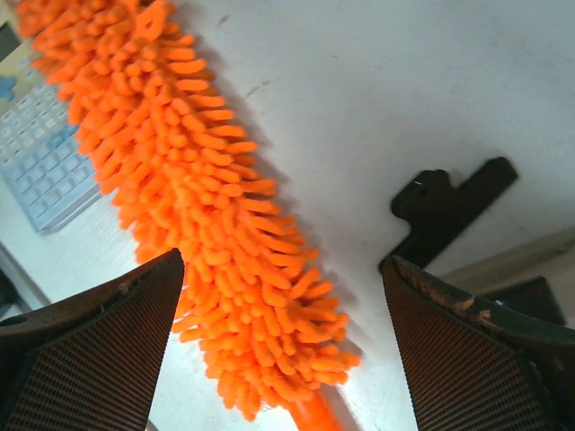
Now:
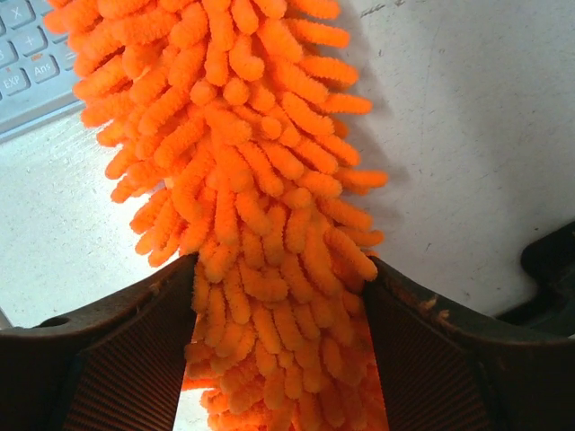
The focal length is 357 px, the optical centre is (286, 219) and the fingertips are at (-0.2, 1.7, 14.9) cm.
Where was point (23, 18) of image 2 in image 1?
[67, 153]
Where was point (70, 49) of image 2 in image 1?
[91, 160]
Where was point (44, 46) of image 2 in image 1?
[79, 163]
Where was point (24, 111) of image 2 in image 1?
[74, 201]
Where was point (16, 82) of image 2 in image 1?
[67, 186]
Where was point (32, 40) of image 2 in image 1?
[73, 162]
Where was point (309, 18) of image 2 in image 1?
[209, 108]
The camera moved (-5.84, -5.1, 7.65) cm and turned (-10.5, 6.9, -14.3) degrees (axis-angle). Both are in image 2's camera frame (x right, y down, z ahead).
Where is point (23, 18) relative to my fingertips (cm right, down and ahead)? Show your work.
Match in image 1: (67, 153)
Lens distortion: small, but the parallax is too slight for a reliable depth
Estimated depth ≈ 13.3 cm
Right of the camera ≈ -9.9 cm
Down from the camera ≈ -7.6 cm
From the fingertips = (right, down, depth) − fingertips = (-9.9, -7.6, 13.3) − (-0.2, 1.7, 14.9) = (-9.7, -9.3, -1.6) cm
Is that point where the fingertips would close? no
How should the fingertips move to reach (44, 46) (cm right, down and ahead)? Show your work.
Match in image 1: (79, 163)
Lens distortion: small
Corrected for the turn = (79, 163) rotated by (10.5, -6.9, 14.3) degrees = (34, 22)
Shift in y = 22 − 46 = -24 px
Pixels from centre = 22 − 219 = -197 px
Depth = (focal length × move down − pixels from centre × move ahead) ÷ shift = (357 × (-5.1) − (-197) × 7.65) ÷ (-24) = (-1820.7 − (-1507.05)) ÷ (-24) = -313.65 ÷ (-24) = 13.1 cm
Right of the camera ≈ -9.0 cm
Down from the camera ≈ -6.4 cm
From the fingertips = (right, down, depth) − fingertips = (-9.0, -6.4, 13.1) − (-0.2, 1.7, 14.9) = (-8.8, -8.1, -1.8) cm
Is that point where the fingertips would close? no
